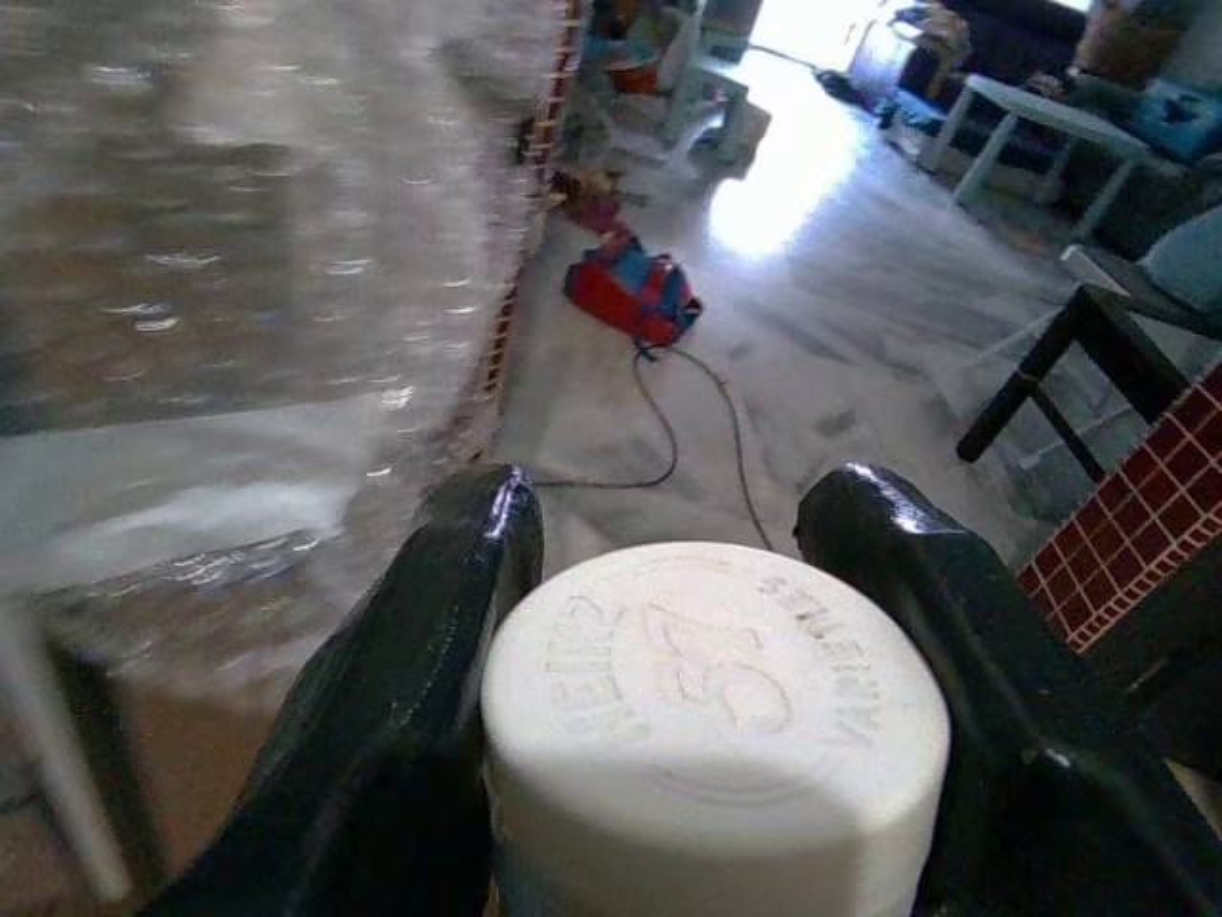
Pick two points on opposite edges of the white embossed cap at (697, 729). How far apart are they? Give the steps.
Actual size ≈ 3.6 cm
Edge pixels: (487, 729), (948, 729)
Apparent size = 948 - 487 = 461 px
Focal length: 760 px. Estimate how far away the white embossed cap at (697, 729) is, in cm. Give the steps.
Depth = focal length * actual size / apparent size = 760 * 3.6 / 461 = 5.9 cm
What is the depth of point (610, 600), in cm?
7.0
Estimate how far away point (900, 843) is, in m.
0.055
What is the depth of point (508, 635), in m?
0.066
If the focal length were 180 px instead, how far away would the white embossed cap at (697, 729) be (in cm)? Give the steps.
Depth = focal length * actual size / apparent size = 180 * 3.6 / 461 = 1.4 cm
